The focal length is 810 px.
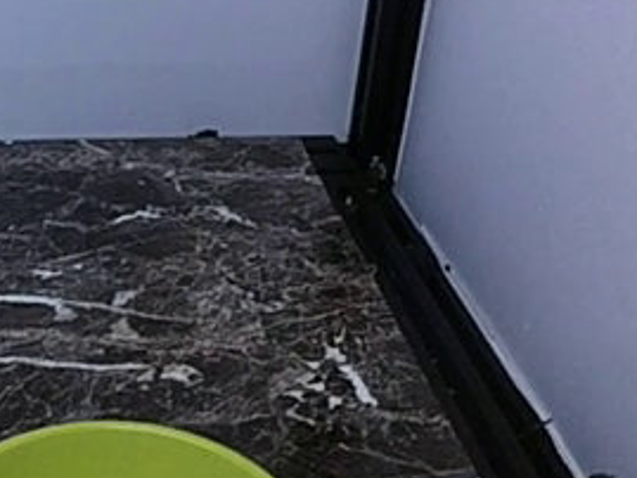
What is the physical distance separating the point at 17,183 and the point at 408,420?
0.259 meters

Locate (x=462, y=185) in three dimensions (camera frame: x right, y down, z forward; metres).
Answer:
(0.088, -0.031, 0.487)

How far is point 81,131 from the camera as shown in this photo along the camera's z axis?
0.529 meters

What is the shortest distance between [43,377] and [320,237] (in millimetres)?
172

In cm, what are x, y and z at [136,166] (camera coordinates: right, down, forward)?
(-10.9, -4.2, 47.4)

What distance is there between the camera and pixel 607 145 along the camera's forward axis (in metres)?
0.347

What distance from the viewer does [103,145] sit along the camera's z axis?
0.492m

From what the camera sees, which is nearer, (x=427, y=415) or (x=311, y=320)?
(x=427, y=415)

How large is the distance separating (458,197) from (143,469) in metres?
0.306

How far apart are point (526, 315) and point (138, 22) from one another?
0.299 meters

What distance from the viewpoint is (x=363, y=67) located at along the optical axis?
1.805 feet

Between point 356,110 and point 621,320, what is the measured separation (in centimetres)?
28.2

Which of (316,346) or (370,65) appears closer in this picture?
(316,346)

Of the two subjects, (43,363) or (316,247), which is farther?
(316,247)

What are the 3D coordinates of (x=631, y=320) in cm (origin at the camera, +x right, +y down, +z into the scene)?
(13.5, 3.7, 33.4)

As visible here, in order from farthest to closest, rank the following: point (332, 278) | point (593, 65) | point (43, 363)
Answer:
point (332, 278)
point (593, 65)
point (43, 363)

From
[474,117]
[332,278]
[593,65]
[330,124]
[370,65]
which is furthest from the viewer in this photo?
[330,124]

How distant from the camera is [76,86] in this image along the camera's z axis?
512 mm

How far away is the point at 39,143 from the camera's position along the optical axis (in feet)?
1.592

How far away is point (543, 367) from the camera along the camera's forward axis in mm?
403

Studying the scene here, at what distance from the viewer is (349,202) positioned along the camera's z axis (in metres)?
0.512

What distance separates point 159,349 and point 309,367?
64 millimetres

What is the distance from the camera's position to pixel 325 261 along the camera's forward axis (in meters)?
0.417
